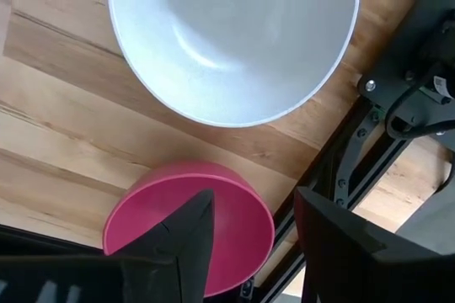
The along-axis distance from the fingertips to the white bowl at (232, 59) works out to 16.4 cm.
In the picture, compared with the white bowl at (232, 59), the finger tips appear lower.
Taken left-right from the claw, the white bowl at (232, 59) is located 0.9 cm left.
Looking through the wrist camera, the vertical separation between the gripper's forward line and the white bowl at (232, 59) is 4.7 cm up.
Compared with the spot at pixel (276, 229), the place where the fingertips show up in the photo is higher.
